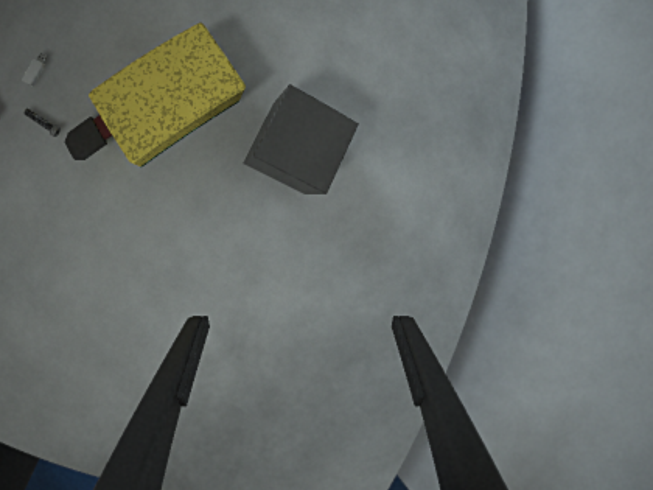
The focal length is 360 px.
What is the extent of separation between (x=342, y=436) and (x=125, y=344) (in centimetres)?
23.1

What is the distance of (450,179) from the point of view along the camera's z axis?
1.097 feet

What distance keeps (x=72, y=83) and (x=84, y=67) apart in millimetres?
16

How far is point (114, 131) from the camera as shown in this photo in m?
0.196

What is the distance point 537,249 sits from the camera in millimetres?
377

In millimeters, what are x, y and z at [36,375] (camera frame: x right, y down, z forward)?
(-250, 120, 226)

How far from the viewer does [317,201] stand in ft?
0.956

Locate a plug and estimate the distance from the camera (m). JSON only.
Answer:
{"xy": [87, 137], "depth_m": 0.212}

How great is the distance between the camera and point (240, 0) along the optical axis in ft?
0.799

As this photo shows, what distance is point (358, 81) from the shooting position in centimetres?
28.9

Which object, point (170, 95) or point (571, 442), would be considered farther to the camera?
point (571, 442)

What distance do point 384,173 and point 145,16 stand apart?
0.808 feet

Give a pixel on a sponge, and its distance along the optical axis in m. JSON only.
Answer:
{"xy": [167, 94], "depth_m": 0.204}

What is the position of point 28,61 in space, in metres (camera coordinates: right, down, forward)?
(-0.240, -0.147, 0.190)

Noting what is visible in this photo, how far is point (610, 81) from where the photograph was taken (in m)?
0.299

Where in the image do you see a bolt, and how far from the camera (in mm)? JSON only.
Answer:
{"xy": [42, 123], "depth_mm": 199}

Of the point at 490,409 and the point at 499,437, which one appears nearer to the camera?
the point at 499,437

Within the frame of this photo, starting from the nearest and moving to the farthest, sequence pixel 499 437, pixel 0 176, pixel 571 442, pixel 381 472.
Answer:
pixel 0 176 → pixel 571 442 → pixel 499 437 → pixel 381 472

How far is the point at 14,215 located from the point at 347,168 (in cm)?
28.3

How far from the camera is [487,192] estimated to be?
0.354 m

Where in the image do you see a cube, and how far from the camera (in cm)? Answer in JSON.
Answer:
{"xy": [302, 142], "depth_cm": 22.4}
